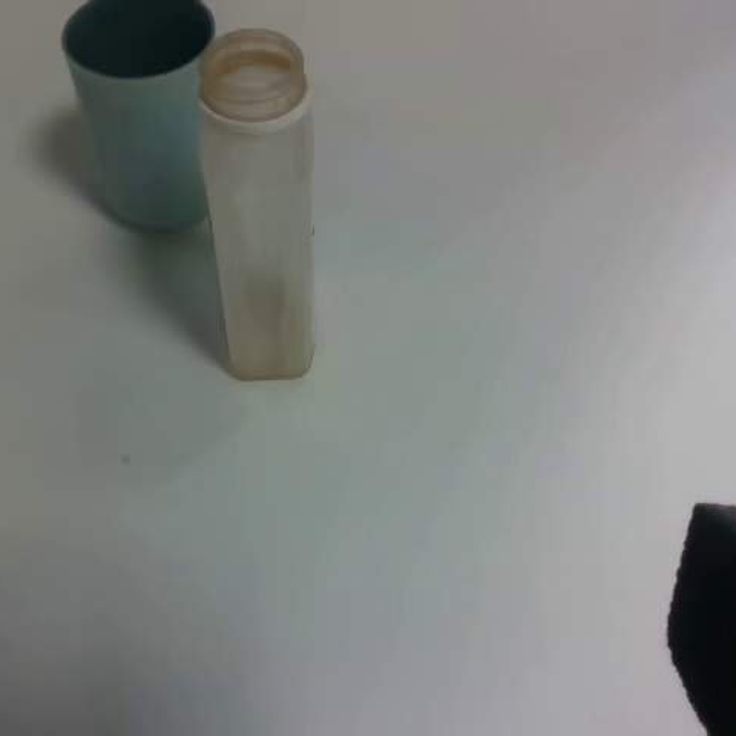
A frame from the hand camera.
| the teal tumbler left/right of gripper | Left |
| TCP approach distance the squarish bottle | 23.0 cm |
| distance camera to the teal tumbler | 40.7 cm |
